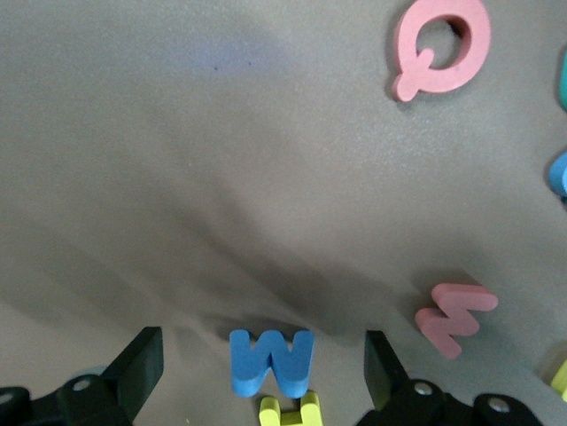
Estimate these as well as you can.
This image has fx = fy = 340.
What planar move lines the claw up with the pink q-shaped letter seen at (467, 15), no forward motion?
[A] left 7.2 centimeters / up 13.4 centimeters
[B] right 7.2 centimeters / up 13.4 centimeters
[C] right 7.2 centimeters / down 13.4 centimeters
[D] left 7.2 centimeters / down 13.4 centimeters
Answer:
[B] right 7.2 centimeters / up 13.4 centimeters
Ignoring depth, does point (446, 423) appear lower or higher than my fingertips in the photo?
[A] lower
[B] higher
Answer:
[A] lower
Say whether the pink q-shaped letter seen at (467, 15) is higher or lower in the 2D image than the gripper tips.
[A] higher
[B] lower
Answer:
[A] higher
